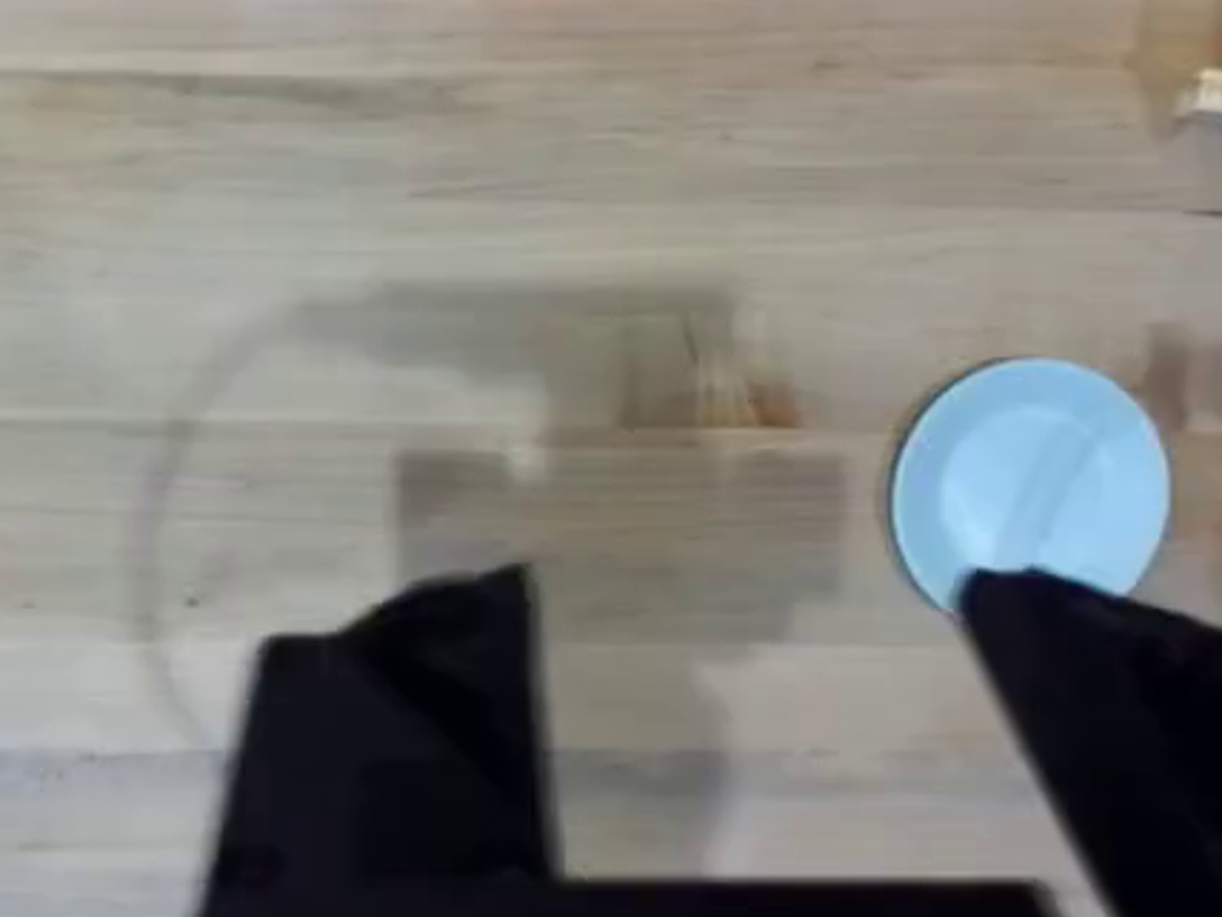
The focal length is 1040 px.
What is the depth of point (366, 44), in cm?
41.6
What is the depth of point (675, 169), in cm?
42.3
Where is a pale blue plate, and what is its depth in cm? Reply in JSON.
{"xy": [1029, 481], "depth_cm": 43.2}
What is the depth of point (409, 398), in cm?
42.9
